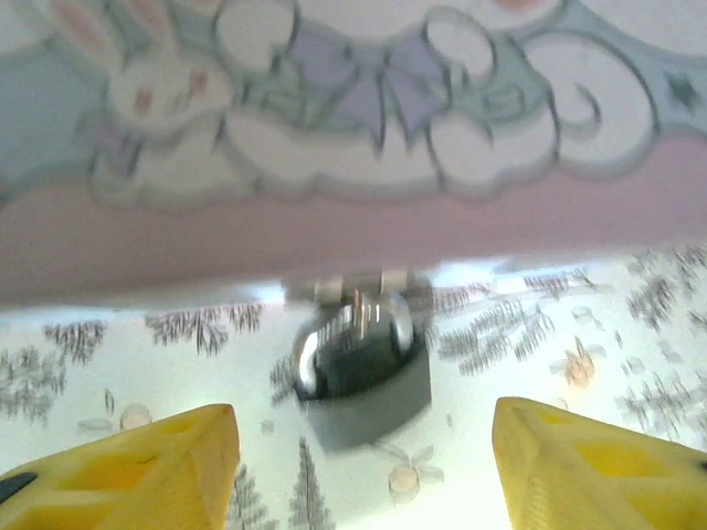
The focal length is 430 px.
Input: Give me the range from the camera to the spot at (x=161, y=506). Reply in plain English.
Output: The estimated depth of the spot at (x=161, y=506) from the camera is 6.2 cm.
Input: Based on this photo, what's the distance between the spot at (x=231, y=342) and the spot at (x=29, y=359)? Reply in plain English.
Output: In the real scene, the spot at (x=231, y=342) and the spot at (x=29, y=359) are separated by 5.0 cm, point to point.
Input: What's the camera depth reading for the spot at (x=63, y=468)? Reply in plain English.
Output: Judging by eye, the spot at (x=63, y=468) is 6.6 cm from the camera.
